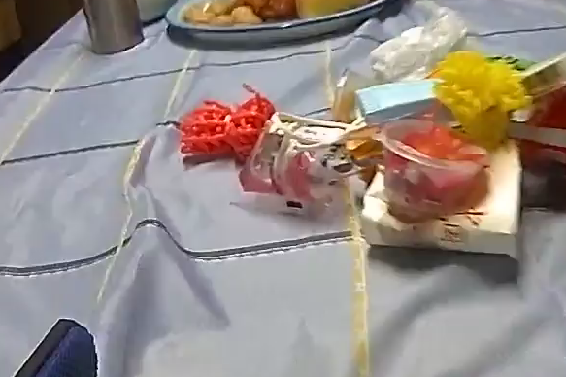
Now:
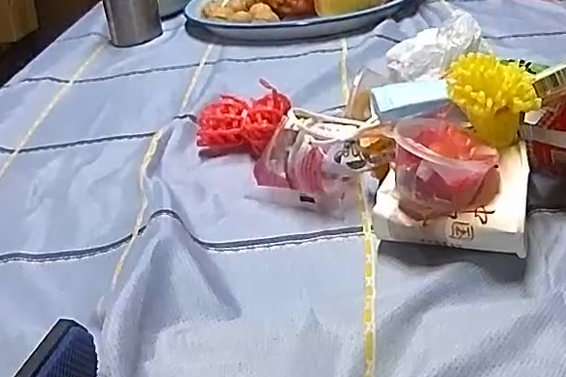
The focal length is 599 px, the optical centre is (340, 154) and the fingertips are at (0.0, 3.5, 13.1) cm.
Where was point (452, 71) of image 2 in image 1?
[439, 70]
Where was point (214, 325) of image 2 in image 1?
[203, 337]
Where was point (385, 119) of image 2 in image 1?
[372, 120]
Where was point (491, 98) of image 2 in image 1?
[479, 97]
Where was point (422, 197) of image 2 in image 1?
[412, 200]
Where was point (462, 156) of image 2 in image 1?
[450, 157]
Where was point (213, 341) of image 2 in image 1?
[203, 353]
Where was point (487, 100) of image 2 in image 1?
[475, 99]
